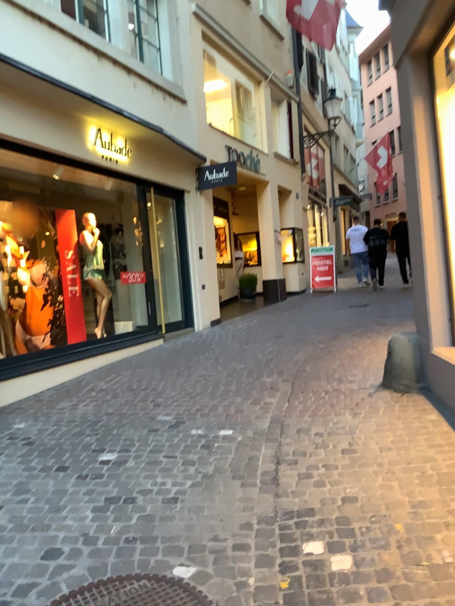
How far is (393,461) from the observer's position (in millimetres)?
2920

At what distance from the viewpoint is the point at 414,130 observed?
3.83 m

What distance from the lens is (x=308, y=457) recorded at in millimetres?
3125

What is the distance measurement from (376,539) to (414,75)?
10.6 ft

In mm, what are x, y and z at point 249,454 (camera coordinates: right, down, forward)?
(143, 1014, 3238)

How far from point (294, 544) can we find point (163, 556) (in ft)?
1.88

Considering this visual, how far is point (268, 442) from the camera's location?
11.2ft

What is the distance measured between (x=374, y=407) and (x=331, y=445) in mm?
775

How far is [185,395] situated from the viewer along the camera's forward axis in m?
4.67

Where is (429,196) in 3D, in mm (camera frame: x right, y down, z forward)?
(1513, -747, 3777)

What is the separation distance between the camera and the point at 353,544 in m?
2.17

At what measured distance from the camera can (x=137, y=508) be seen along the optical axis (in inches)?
102

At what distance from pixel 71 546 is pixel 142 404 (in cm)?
218

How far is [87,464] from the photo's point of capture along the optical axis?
3.19m

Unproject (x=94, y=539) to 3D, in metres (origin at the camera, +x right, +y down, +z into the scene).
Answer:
(-0.61, 1.12, 2.33)

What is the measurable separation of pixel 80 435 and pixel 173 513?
4.67ft

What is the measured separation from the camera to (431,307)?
384cm
